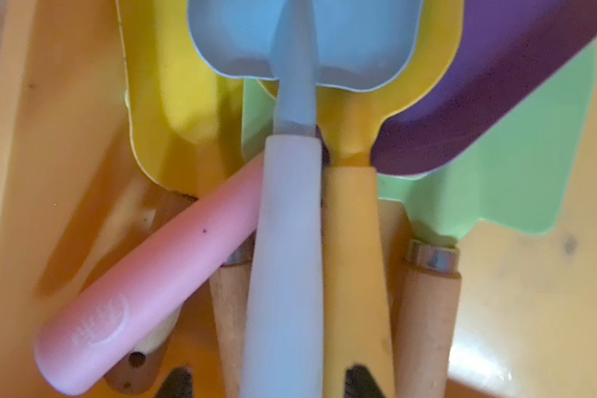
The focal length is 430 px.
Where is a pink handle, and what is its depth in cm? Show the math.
Position in the image: (152, 280)
Edge pixels: (136, 247), (183, 300)
Apparent size = √((183 - 136)² + (300 - 247)²) = 71 px
Real size ≈ 2.2 cm
Distance = focal length · real size / apparent size = 430 · 2.2 / 71 = 13.3 cm
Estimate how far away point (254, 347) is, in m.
0.12
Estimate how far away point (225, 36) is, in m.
0.13
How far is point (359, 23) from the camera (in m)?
0.13
